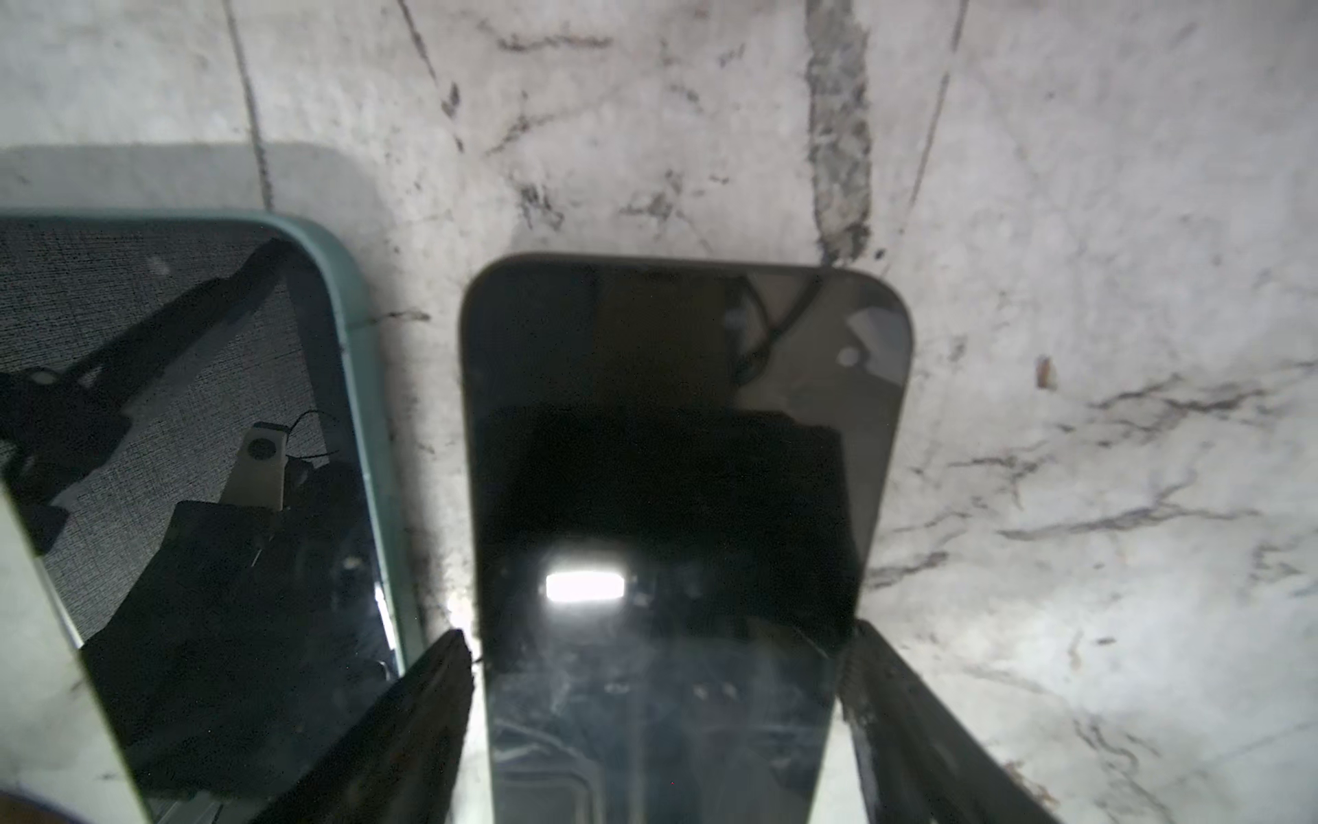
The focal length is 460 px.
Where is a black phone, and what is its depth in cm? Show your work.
Pixel: (684, 399)
Edges: (475, 539), (870, 539)
Size in pixels = 870 - 475 = 395 px
True size ≈ 7.1 cm
Distance from the camera = focal length · true size / size in pixels = 460 · 7.1 / 395 = 8.3 cm
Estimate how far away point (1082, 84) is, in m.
0.069
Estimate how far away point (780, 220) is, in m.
0.076
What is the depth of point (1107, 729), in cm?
10.1
